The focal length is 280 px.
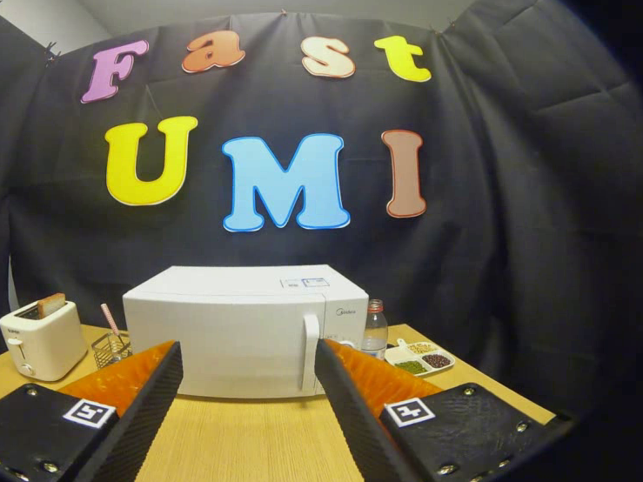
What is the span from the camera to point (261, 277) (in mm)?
551

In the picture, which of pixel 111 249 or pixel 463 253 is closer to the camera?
pixel 111 249

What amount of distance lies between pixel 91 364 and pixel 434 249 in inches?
39.24

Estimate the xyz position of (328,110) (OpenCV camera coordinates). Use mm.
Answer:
(40, -445, 780)

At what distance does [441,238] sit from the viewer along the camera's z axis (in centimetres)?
84.3

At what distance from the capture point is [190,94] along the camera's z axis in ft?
2.34

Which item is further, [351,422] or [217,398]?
[217,398]

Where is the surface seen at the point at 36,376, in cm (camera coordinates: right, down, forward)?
(-52.1, 32.7, 27.4)

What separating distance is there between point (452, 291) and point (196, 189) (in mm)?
857

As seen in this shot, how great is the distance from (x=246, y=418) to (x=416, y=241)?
69.8cm

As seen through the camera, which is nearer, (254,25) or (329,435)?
(329,435)

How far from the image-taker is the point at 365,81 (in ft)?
2.61

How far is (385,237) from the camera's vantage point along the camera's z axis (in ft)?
2.70

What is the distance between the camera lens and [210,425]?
0.34 metres

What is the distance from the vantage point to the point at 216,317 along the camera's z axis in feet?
1.29

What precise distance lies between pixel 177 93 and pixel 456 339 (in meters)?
1.31

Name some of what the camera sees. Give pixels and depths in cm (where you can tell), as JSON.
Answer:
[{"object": "clear bottle", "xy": [375, 328]}, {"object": "small wire basket", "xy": [110, 348]}, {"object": "white microwave", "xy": [232, 334], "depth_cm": 40.1}, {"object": "wooden table", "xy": [237, 446]}, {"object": "white toaster", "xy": [42, 338], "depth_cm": 30.1}]

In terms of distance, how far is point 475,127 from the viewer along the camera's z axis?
82.4 cm
